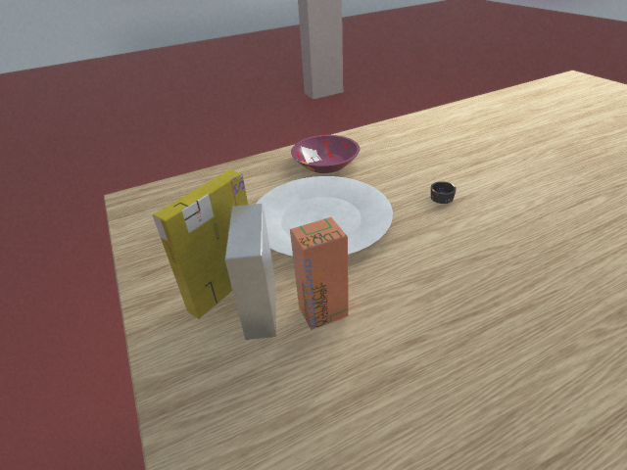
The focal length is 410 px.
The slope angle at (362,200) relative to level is 18°.
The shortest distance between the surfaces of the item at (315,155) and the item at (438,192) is 14 cm.
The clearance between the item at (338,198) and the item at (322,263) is 5 cm.
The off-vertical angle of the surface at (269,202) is 76°.
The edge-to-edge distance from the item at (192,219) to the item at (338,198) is 2 cm.
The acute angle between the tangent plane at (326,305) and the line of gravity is 0°.
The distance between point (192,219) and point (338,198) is 28 cm.
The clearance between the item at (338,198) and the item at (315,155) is 2 cm.
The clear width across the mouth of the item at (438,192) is 3 cm.
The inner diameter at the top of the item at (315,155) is 11 cm.
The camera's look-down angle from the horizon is 38°.
